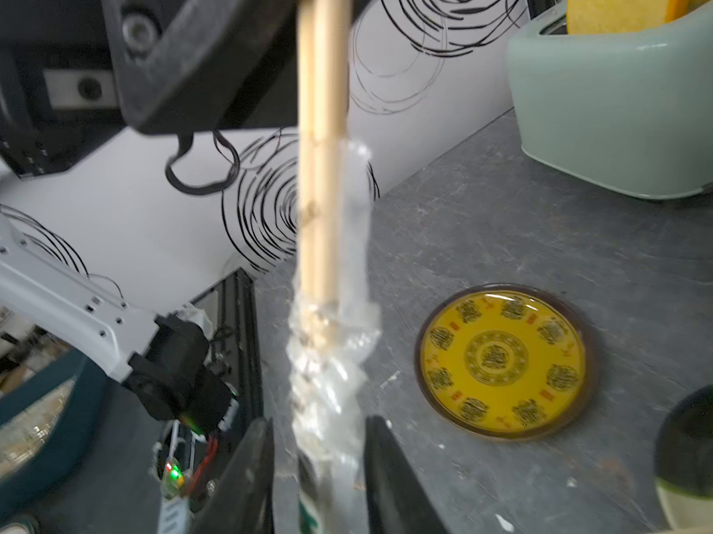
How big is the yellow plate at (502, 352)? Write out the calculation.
True size ≈ 14.3 cm
Edges: (504, 284), (504, 439)
Size in pixels = 439 - 284 = 155 px
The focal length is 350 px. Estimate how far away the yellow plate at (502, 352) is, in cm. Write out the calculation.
Distance from the camera = focal length · true size / size in pixels = 350 · 14.3 / 155 = 32.3 cm
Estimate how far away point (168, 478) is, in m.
0.405
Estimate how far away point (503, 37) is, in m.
0.656
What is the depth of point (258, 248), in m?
0.721
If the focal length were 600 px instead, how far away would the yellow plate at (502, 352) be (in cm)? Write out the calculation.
Distance from the camera = focal length · true size / size in pixels = 600 · 14.3 / 155 = 55.4 cm
